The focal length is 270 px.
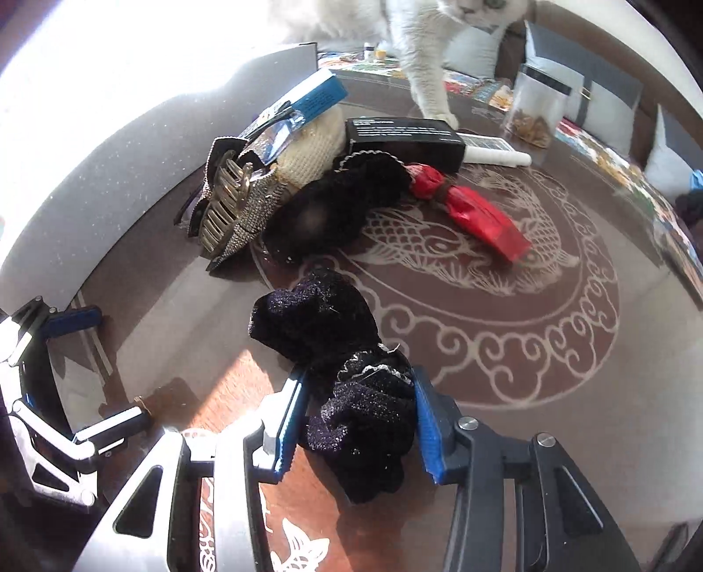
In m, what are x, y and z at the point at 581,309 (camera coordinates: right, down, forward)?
(0.172, 0.005, 0.153)

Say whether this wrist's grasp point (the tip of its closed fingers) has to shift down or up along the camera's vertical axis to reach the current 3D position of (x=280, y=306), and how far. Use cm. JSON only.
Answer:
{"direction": "up", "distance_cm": 3.5}

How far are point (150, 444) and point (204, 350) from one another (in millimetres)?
72

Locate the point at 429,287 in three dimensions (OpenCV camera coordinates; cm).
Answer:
(4.5, -0.9, 16.2)

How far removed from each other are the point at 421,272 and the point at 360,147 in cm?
11.7

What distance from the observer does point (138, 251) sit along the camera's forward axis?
0.18 meters

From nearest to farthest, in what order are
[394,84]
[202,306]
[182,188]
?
[202,306] → [182,188] → [394,84]

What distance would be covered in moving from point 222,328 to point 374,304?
9.2cm

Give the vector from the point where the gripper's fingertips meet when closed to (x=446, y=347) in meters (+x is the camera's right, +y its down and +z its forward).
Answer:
(0.049, -0.011, 0.013)

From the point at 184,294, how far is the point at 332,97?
173 millimetres

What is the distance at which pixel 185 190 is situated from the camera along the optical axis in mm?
222

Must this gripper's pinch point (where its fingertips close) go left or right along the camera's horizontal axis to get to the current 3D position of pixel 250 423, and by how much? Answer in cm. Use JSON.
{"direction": "left", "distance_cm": 3.5}

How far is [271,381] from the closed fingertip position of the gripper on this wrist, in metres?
0.05

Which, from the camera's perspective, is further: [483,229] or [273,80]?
[273,80]

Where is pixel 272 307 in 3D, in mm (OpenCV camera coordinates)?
(-32, 2, 101)

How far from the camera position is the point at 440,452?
0.07 meters

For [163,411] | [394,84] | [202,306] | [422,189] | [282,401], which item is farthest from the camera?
[394,84]

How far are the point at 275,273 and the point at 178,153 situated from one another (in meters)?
0.20

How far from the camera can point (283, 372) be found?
0.447 ft

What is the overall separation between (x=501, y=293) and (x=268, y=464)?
0.532ft

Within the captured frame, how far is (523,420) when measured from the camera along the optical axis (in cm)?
12.0

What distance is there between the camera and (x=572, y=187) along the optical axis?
0.24 metres

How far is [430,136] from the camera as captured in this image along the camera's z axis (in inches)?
7.77

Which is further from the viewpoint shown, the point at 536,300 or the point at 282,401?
the point at 536,300

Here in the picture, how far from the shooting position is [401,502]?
0.10 metres

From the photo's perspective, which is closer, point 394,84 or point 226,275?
point 226,275

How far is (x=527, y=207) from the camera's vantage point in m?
0.21
